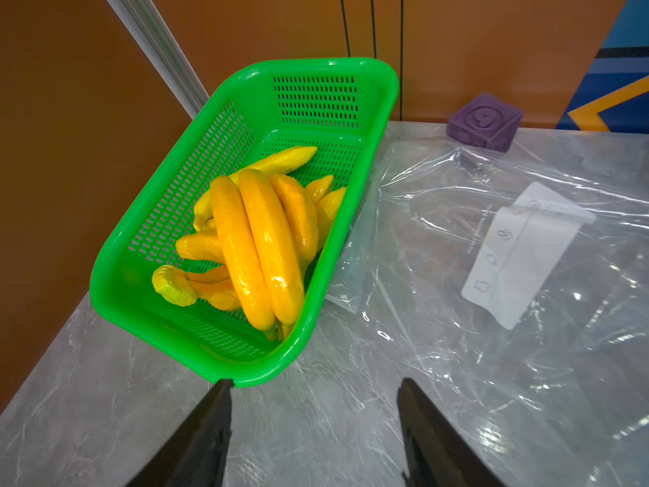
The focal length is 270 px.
Prompt: distance from fingertips to the green basket near (x=187, y=186), in centimeters?
Response: 35.9

